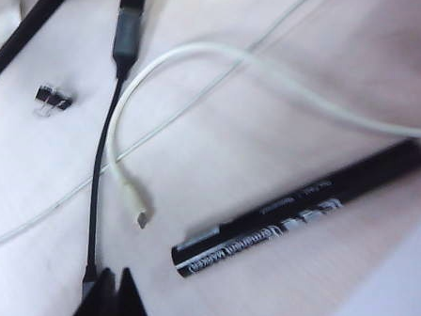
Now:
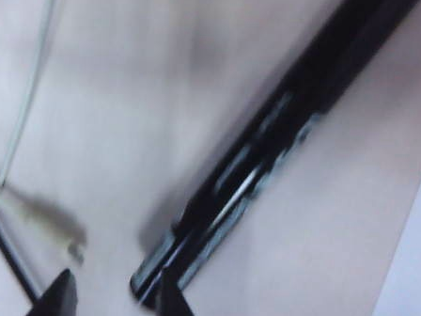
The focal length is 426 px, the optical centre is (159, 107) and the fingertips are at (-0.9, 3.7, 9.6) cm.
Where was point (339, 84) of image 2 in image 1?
[358, 189]
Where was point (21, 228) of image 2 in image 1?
[114, 190]
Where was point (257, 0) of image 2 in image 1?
[336, 132]
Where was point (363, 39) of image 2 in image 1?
[379, 172]
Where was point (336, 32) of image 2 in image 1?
[369, 162]
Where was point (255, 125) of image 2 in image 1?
[300, 189]
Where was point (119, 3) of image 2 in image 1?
[256, 99]
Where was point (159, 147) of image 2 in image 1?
[232, 183]
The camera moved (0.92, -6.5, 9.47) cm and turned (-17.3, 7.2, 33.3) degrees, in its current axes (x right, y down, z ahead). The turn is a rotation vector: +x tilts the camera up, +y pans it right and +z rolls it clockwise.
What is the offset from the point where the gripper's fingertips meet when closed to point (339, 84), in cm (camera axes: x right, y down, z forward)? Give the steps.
Match in image 1: (358, 189)
Lens distortion: small
Without the rotation = (358, 189) rotated by (17.3, -7.2, -33.3) degrees = (278, -40)
Shift in y = -40 - 84 = -124 px
Pixels from centre = -40 - 107 = -147 px
Depth = (focal length * move down - pixels from centre * move ahead) / shift = (426 * (-6.5) - (-147) * 9.47) / (-124) = (-2769 - (-1392.09)) / (-124) = -1376.91 / (-124) = 11.1 cm
Right of the camera = (x - centre x) * depth / focal length = (339 - 159) * 11.1 / 426 = 4.7 cm
Down from the camera = (y - centre y) * depth / focal length = (84 - 107) * 11.1 / 426 = -0.6 cm
Offset = (right, down, depth) - fingertips = (4.7, -0.6, 11.1) - (-0.9, 3.7, 9.6) = (5.6, -4.3, 1.5) cm
Between the fingers? no
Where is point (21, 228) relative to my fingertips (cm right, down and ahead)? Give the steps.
Match in image 1: (114, 190)
Lens distortion: small
Without the rotation = (114, 190) rotated by (17.3, -7.2, -33.3) degrees = (80, 94)
Shift in y = 94 - 228 = -134 px
Pixels from centre = 94 - 107 = -13 px
Depth = (focal length * move down - pixels from centre * move ahead) / shift = (426 * (-6.5) - (-13) * 9.47) / (-134) = (-2769 - (-123.11)) / (-134) = -2645.89 / (-134) = 19.7 cm
Right of the camera = (x - centre x) * depth / focal length = (21 - 159) * 19.7 / 426 = -6.4 cm
Down from the camera = (y - centre y) * depth / focal length = (228 - 107) * 19.7 / 426 = 5.6 cm
Offset = (right, down, depth) - fingertips = (-6.4, 5.6, 19.7) - (-0.9, 3.7, 9.6) = (-5.5, 1.9, 10.1) cm
Between the fingers? no
